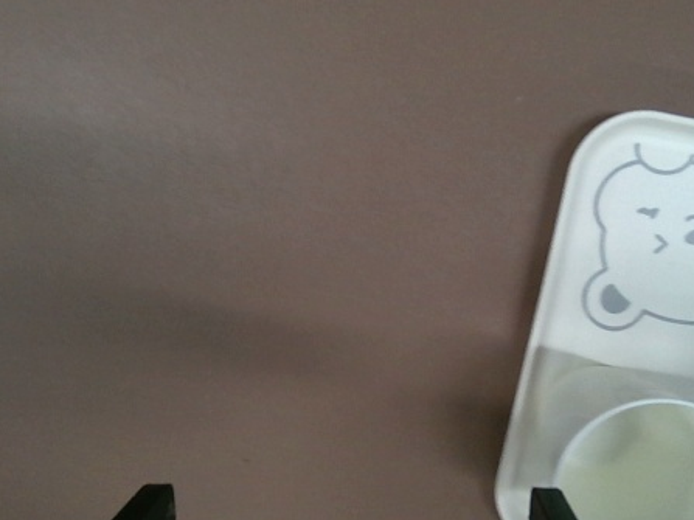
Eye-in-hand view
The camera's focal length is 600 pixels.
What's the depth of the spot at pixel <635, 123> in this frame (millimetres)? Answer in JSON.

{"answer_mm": 272}

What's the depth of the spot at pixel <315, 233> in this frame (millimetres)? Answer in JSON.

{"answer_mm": 300}

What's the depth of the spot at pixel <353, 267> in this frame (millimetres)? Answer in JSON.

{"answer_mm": 300}

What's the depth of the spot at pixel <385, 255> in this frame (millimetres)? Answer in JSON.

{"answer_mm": 297}

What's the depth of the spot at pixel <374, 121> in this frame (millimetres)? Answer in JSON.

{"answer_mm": 292}

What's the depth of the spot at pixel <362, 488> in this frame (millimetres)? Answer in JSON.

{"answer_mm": 310}

